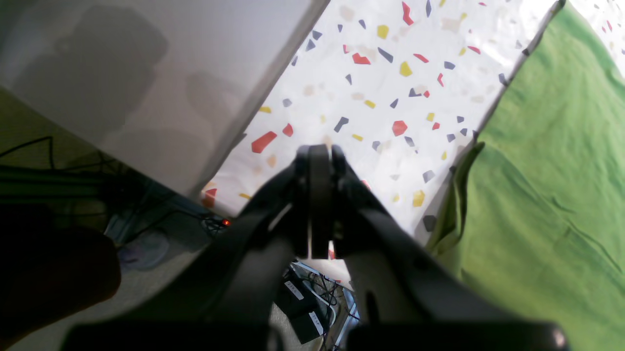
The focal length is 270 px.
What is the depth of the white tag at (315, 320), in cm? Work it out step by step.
True span ≈ 8.5 cm
Opposite edges: (311, 312), (322, 334)
Span in pixels = √((322 - 311)² + (334 - 312)²) = 25 px
Distance = focal length × true span / span in pixels = 270 × 8.5 / 25 = 91.8 cm
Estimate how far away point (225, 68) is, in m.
0.207
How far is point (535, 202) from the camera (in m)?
0.235
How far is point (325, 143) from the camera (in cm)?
21.3
